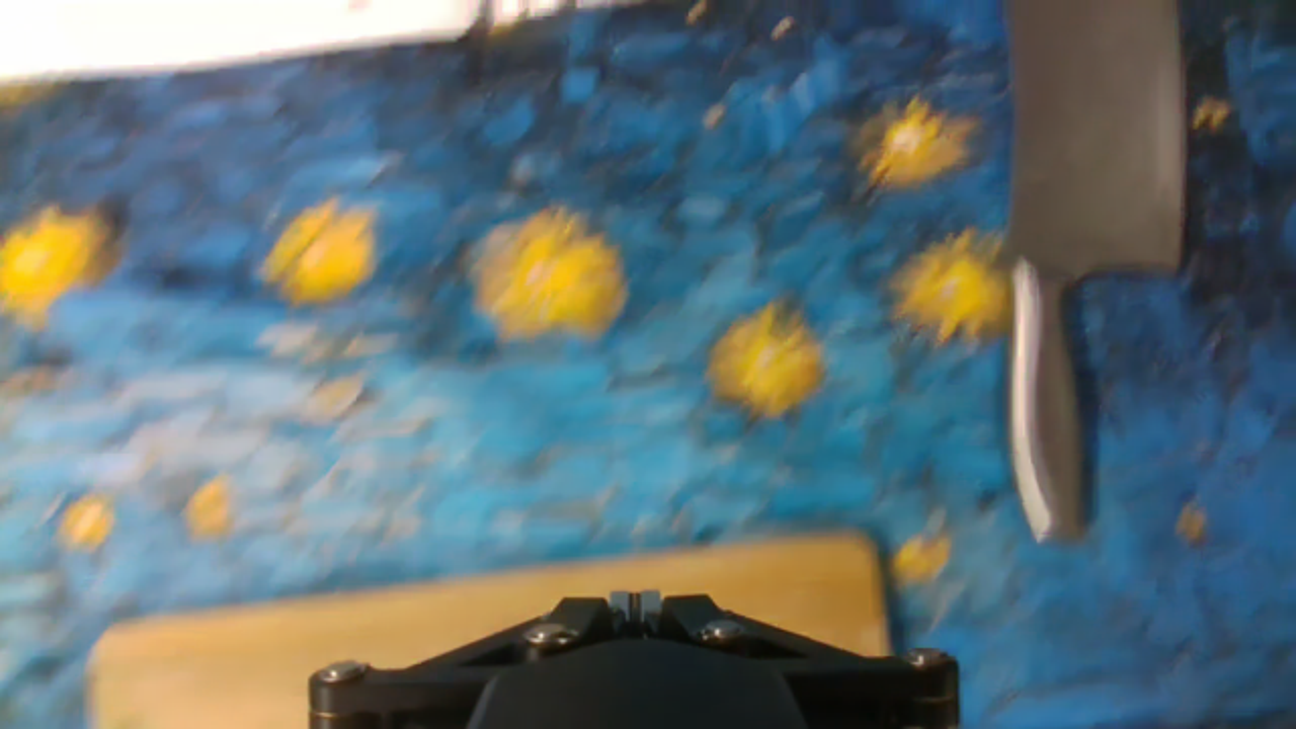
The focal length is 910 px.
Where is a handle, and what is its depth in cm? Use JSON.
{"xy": [1041, 383], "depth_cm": 40.3}
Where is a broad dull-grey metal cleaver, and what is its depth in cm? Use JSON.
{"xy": [1100, 134], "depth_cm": 42.3}
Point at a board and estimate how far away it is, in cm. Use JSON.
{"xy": [205, 669], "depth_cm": 38.9}
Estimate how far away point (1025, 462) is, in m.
0.40
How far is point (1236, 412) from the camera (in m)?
0.42
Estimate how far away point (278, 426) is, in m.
0.41
